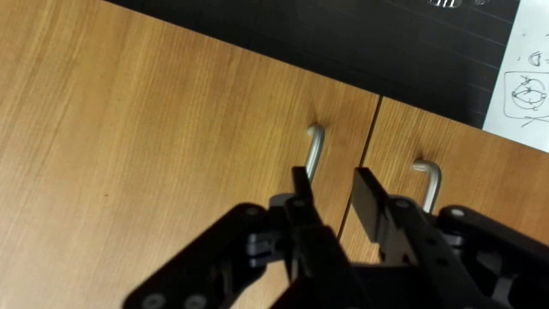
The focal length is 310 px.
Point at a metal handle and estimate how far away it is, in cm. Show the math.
Pixel: (315, 131)
Endpoints: (313, 177), (316, 124)
Size in the image = √((316 − 313)² + (177 − 124)²) = 53 px
Actual size ≈ 4.4 cm
Distance = focal length × actual size / size in the image = 310 × 4.4 / 53 = 25.7 cm
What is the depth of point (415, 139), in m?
0.29
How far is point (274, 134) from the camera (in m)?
0.28
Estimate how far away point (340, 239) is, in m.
0.28
